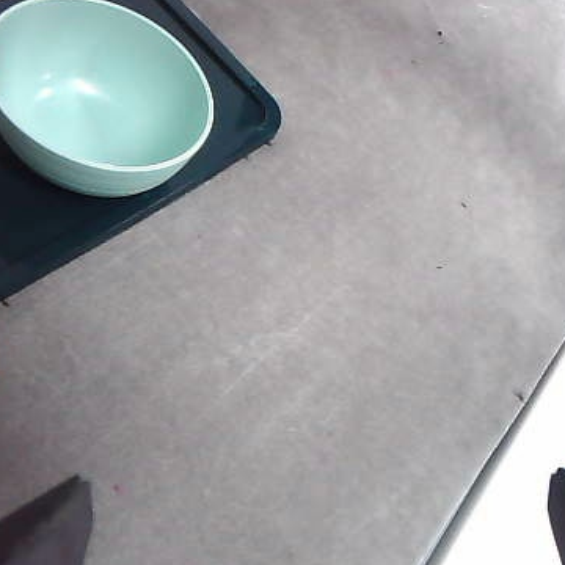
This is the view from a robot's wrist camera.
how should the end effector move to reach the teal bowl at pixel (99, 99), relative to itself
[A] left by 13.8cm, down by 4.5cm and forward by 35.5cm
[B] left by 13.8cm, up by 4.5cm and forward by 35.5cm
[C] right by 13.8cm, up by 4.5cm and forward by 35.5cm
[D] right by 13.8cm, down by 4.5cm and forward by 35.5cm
B
